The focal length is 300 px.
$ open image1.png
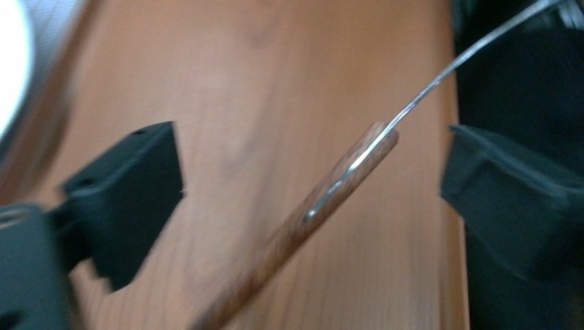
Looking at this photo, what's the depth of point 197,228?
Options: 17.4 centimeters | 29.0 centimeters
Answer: 17.4 centimeters
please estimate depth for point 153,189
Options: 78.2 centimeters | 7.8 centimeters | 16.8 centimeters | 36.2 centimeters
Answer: 7.8 centimeters
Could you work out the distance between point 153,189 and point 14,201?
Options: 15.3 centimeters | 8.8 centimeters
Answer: 15.3 centimeters
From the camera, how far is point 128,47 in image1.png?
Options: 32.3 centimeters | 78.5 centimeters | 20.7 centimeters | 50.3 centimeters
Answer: 20.7 centimeters
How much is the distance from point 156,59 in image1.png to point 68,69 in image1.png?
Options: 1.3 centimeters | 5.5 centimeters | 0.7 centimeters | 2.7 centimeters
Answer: 5.5 centimeters
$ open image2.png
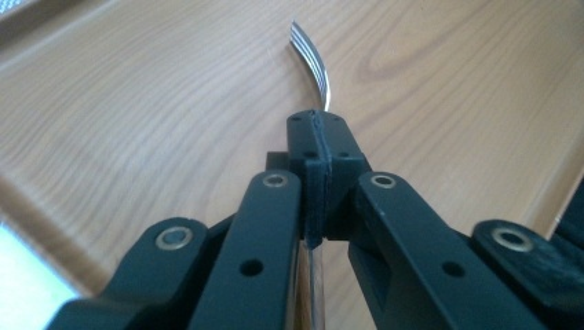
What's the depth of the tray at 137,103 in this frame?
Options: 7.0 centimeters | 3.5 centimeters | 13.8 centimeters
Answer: 13.8 centimeters
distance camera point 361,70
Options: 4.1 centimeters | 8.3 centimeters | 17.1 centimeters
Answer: 17.1 centimeters
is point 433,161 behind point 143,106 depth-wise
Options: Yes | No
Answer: Yes
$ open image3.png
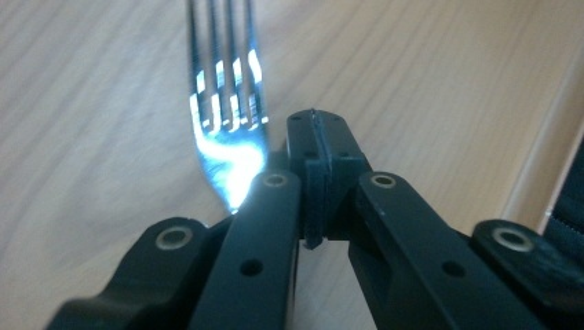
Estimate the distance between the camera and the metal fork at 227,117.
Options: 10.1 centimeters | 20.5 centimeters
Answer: 10.1 centimeters
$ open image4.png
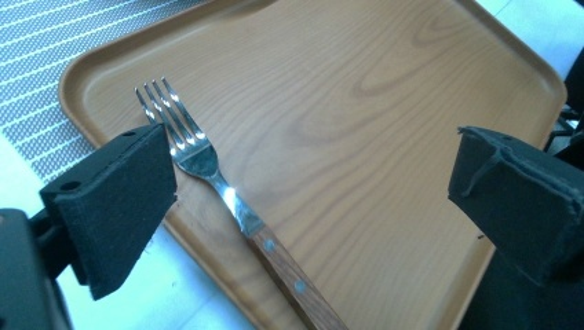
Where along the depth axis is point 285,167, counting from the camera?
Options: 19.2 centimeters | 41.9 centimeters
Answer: 19.2 centimeters
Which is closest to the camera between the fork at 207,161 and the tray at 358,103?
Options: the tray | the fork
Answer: the fork
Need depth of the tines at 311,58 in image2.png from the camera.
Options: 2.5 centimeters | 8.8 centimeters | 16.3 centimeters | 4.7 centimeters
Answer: 16.3 centimeters
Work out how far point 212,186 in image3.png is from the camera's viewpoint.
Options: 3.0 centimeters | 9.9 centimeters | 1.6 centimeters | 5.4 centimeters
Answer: 9.9 centimeters
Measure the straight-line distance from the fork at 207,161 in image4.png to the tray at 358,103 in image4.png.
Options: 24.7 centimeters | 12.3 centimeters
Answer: 12.3 centimeters
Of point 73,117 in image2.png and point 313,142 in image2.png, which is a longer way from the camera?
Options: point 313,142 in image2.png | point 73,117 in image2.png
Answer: point 73,117 in image2.png
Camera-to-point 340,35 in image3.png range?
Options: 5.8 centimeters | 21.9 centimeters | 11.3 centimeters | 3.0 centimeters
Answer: 11.3 centimeters
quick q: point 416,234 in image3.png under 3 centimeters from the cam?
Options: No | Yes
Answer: No
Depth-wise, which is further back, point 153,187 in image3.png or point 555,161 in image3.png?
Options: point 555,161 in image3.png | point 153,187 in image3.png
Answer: point 555,161 in image3.png
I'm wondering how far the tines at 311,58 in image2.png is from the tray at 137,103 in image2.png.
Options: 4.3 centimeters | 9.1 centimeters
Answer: 9.1 centimeters
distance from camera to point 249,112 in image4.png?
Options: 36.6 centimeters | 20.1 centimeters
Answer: 20.1 centimeters
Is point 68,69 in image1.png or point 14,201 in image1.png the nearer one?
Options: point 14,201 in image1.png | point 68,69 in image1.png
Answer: point 14,201 in image1.png
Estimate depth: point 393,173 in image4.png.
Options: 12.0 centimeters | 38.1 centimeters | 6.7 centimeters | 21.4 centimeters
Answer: 21.4 centimeters
